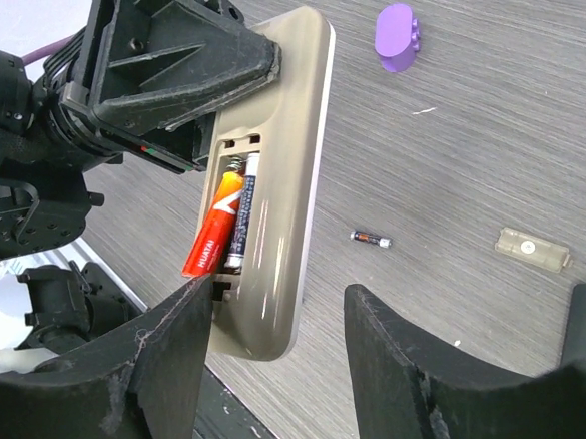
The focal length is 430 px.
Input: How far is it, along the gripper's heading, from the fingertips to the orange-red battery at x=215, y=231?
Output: 1.9 centimeters
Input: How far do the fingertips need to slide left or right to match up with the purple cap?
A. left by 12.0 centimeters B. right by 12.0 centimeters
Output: B
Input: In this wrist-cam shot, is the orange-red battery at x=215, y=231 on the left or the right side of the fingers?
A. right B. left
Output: B
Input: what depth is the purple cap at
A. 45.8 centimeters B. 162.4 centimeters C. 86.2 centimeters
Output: A
